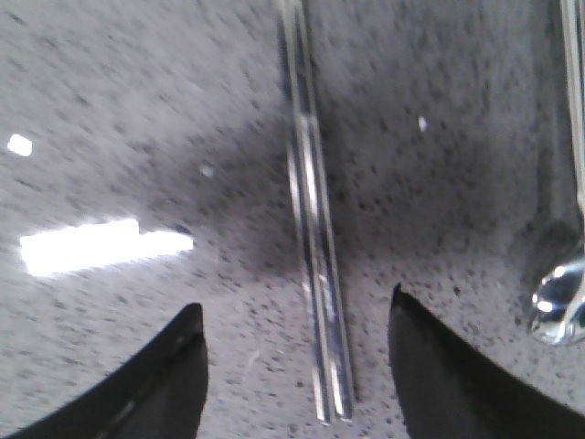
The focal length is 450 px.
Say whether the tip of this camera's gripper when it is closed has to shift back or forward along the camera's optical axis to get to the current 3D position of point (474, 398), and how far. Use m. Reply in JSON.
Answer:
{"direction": "back", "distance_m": 0.047}

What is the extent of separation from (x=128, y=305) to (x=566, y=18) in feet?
0.564

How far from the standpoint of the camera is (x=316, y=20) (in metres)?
0.139

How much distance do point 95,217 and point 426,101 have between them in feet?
0.377

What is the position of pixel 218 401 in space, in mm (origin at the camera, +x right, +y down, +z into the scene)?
(-26, 72, 170)

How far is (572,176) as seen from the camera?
6.11 inches

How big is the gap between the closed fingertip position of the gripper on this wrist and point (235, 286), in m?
0.048

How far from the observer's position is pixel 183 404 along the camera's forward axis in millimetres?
91

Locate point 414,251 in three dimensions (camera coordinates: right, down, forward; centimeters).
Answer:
(4.4, 1.5, 15.9)

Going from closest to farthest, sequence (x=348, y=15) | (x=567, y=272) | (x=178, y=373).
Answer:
(x=178, y=373) → (x=348, y=15) → (x=567, y=272)

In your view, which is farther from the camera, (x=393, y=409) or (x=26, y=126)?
(x=393, y=409)

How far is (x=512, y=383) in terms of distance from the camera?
0.243 ft

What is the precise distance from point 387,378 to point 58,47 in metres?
0.159

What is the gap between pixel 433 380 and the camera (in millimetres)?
84

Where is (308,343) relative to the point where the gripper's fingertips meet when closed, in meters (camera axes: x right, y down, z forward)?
(0.004, 0.018, 0.049)

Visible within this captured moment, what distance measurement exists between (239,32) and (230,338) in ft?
0.342

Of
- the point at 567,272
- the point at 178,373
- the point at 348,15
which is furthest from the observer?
the point at 567,272

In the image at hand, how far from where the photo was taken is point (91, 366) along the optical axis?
16.3 centimetres

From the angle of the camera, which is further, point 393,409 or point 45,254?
point 393,409

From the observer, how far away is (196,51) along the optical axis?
0.457ft

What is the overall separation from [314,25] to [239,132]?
0.040 metres

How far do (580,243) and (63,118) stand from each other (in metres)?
0.178

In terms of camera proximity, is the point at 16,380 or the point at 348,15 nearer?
the point at 348,15

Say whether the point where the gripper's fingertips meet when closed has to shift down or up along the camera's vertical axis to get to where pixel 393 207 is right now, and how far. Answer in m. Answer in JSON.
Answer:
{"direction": "up", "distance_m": 0.033}

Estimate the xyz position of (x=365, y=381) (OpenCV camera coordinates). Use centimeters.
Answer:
(2.9, 6.5, 17.1)

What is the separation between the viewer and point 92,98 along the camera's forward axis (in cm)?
14.1

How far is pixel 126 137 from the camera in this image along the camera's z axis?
0.144 metres
